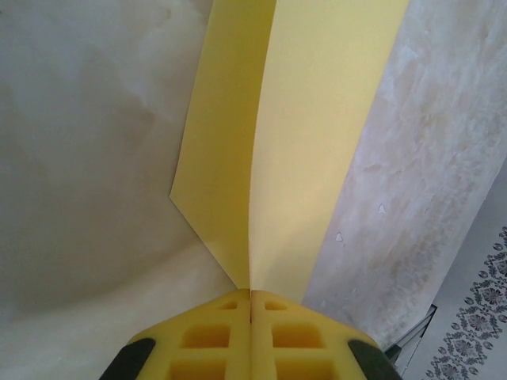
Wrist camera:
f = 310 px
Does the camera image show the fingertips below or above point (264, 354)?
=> above
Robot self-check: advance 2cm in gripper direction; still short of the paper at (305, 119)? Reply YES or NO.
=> YES
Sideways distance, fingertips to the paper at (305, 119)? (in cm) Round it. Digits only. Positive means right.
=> 2
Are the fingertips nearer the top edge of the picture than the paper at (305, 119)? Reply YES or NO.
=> NO
